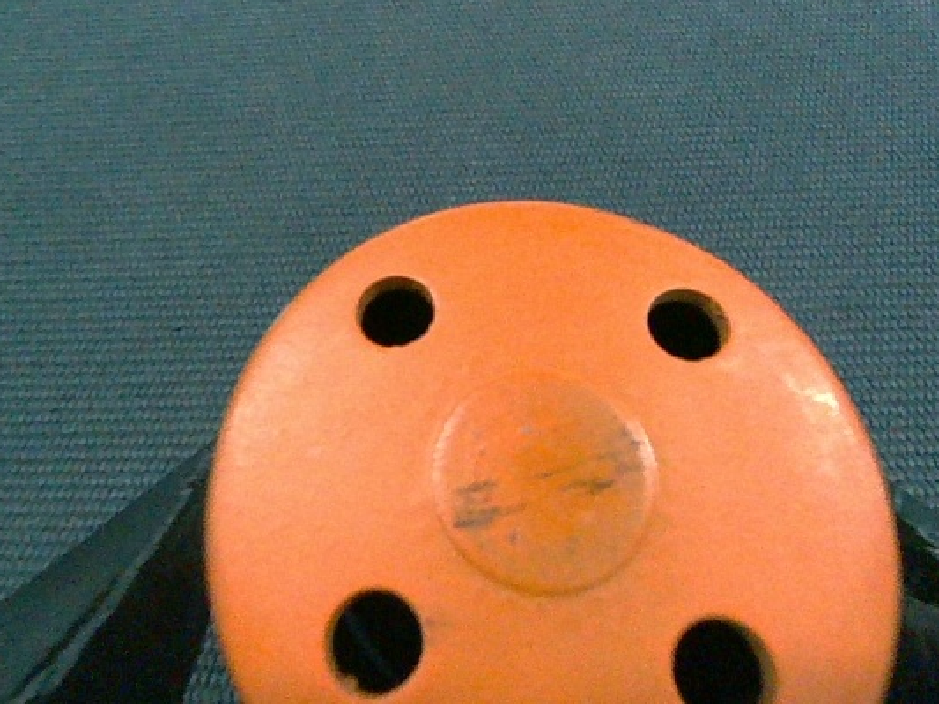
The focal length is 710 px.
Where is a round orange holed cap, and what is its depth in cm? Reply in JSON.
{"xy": [538, 458], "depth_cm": 6.4}
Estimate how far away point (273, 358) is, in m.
0.069
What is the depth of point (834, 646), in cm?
6.0
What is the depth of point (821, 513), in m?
0.063
